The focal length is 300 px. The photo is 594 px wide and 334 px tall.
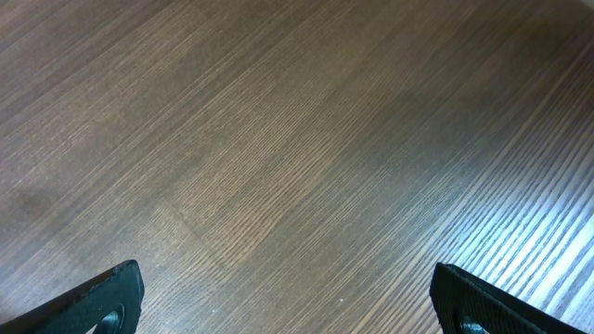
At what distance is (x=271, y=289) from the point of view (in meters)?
0.28

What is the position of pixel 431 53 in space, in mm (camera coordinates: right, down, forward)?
(153, -126, 335)

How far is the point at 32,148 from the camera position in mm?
304

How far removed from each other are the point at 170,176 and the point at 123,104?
0.310 ft

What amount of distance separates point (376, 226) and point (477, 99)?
180 mm

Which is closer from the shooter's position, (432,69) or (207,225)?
(207,225)

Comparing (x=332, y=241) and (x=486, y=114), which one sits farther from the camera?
(x=486, y=114)

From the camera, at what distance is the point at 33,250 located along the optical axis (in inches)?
11.27

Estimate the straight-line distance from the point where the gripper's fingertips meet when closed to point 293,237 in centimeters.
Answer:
20.3

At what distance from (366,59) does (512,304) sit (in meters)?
0.31

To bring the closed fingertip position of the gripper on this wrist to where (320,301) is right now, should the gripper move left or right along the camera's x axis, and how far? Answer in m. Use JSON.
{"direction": "right", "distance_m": 0.025}

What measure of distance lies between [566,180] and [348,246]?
24.0 cm

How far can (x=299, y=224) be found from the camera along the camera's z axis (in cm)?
29.7

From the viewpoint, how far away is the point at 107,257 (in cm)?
28.7

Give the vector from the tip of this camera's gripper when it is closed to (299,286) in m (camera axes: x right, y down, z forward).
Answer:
(0.005, 0.080, 0.191)

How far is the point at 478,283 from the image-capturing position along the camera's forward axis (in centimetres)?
7.6

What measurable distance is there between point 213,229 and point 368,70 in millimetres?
234

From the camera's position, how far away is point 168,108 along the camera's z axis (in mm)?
316

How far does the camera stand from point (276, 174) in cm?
30.6

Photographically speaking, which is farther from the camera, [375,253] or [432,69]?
[432,69]

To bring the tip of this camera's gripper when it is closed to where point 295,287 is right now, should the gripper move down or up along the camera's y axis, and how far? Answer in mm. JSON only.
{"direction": "down", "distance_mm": 81}

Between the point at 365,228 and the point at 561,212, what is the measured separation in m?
0.20

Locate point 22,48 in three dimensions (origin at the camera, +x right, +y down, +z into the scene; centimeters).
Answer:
(-29.5, -12.7, 32.5)

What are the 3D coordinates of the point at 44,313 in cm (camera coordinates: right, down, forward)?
(-5.1, 3.0, 6.0)

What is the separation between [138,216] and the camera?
11.59 inches
